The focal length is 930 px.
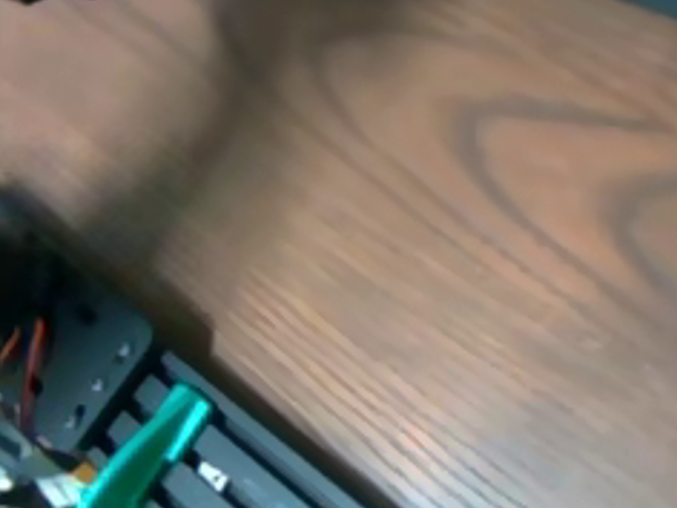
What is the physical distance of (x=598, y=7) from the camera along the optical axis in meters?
0.438

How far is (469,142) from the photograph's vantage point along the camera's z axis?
0.445m

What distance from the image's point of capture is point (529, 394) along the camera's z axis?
379 millimetres

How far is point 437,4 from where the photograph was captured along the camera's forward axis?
49.0 centimetres

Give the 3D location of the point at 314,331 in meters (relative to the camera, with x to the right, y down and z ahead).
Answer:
(-0.009, 0.036, 0.446)

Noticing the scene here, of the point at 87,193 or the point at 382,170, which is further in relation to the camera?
the point at 87,193

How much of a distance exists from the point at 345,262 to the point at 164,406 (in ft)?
0.334

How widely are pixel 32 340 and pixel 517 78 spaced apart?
0.847 ft

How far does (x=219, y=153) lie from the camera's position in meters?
0.523

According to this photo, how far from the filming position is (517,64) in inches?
17.68

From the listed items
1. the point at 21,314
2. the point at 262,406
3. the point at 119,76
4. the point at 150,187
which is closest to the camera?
the point at 262,406

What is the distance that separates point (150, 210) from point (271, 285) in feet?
0.321

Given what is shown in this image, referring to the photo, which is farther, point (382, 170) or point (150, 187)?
point (150, 187)

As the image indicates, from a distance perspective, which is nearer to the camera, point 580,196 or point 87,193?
point 580,196

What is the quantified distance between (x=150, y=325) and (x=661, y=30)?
0.896 ft

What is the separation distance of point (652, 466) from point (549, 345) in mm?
68

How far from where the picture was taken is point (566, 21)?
0.444 meters

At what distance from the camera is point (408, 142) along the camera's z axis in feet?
1.518

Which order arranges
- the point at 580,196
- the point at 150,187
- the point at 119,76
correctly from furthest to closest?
the point at 119,76 > the point at 150,187 > the point at 580,196

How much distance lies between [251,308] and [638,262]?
7.49 inches

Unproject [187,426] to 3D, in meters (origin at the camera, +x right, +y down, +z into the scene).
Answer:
(-0.063, 0.075, 0.431)

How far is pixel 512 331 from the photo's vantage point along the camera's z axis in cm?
39.4

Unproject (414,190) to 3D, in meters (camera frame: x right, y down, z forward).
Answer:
(0.037, -0.030, 0.449)
